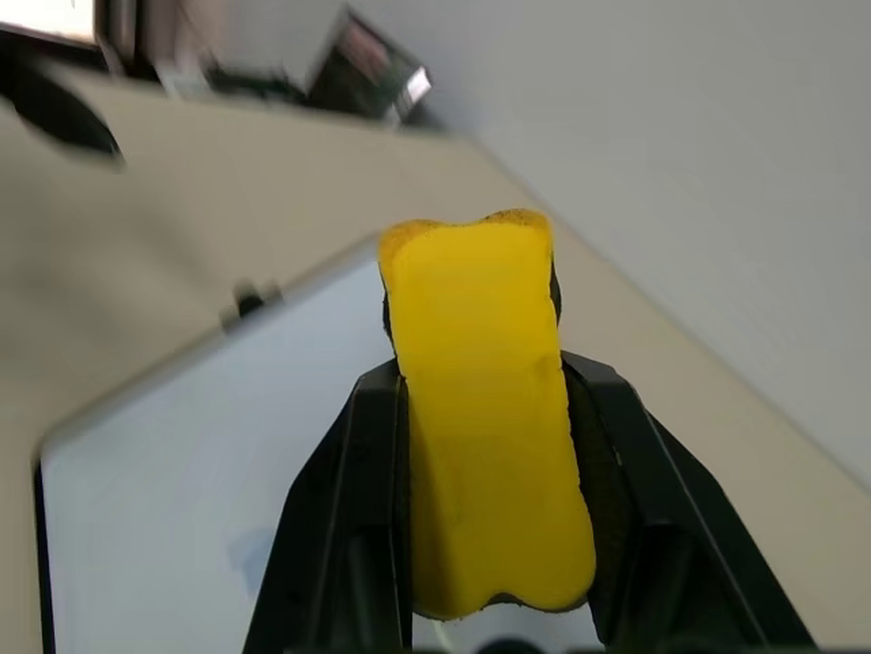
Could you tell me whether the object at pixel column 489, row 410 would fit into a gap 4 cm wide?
yes
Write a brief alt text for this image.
Yellow object held in a black gripper
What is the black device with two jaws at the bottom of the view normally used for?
Grasping and holding objects
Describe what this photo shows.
A black gripper holds a bright yellow block-like object with notched ends and brownish edging at the top. Behind it, out of focus, is a beige surface with a pale, dark-edged panel on it. A dark box-like item sits near the top, and a plain grey area fills the upper right.
